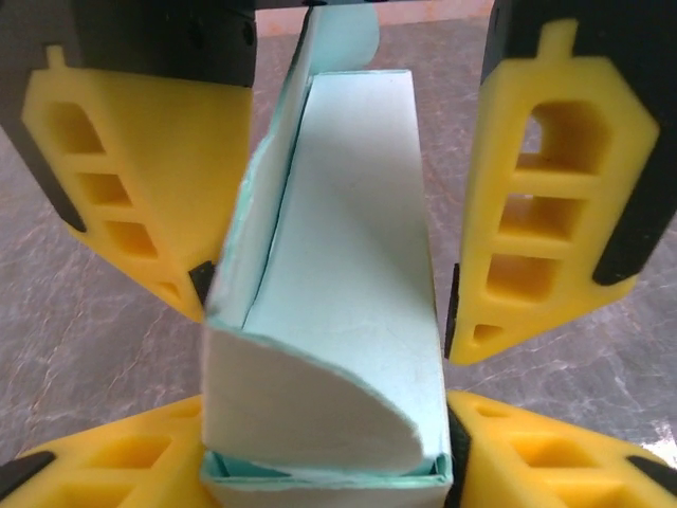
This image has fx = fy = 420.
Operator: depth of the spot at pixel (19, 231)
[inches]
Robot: 11.9 in
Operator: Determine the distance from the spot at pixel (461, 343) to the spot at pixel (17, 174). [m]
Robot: 0.425 m
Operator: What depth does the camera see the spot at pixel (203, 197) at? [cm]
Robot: 9.6 cm
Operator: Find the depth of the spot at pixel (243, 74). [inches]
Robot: 4.3 in
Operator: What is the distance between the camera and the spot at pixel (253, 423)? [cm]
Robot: 6.6 cm
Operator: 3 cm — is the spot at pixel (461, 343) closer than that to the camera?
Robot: No
